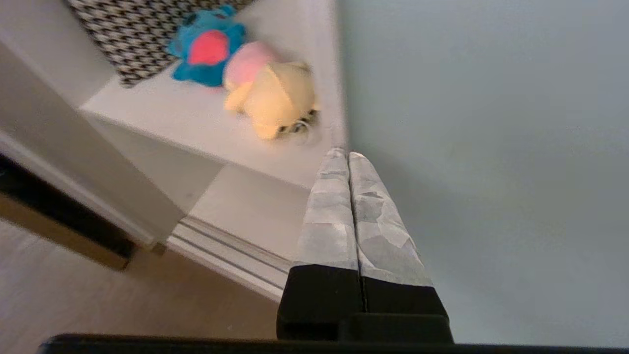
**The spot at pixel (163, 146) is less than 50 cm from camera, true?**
no

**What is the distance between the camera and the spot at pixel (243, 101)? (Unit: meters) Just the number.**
0.498

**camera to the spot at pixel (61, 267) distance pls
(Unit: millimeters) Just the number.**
1043

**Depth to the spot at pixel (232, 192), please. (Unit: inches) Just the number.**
41.1

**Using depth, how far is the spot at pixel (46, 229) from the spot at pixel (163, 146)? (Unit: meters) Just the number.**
0.333

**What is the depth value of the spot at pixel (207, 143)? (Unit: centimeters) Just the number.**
51.9

